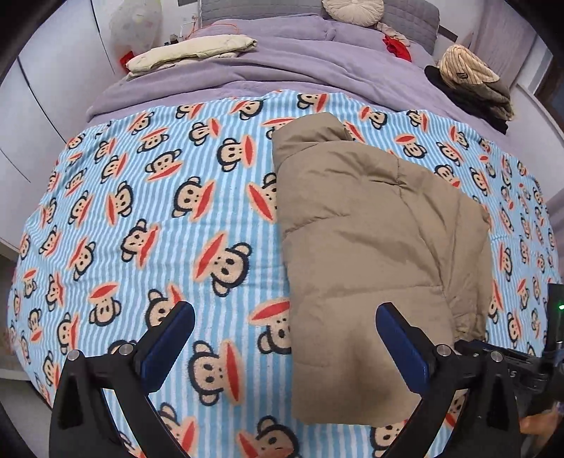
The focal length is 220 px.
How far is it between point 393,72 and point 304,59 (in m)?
0.333

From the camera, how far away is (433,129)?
1.387 feet

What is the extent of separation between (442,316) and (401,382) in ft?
0.244

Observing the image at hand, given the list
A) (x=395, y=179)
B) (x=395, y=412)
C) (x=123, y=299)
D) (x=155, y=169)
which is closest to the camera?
(x=395, y=412)

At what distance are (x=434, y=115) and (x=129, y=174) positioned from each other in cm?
76.4

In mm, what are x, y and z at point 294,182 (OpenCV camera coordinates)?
(11, -61, 223)

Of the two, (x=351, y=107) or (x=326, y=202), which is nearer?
(x=326, y=202)

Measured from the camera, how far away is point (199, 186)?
12.70 inches

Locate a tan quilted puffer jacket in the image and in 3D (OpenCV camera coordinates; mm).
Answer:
(370, 247), at (73, 5, 175)

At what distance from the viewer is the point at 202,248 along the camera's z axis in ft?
0.933

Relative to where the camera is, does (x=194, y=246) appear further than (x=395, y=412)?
Yes

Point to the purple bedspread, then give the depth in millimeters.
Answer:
(282,67), 459 millimeters

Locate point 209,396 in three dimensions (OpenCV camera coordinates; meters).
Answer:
(-0.089, 0.185, 0.199)

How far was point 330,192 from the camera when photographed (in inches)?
7.88

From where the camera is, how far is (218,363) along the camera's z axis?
220 mm

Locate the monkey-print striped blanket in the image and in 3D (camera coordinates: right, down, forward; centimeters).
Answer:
(141, 211), at (-23.9, -4.9, 30.6)

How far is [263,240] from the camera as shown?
29.2 cm

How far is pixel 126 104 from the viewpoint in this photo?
0.437 m

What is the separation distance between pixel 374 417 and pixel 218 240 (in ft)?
0.904

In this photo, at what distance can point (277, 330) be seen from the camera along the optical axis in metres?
0.249
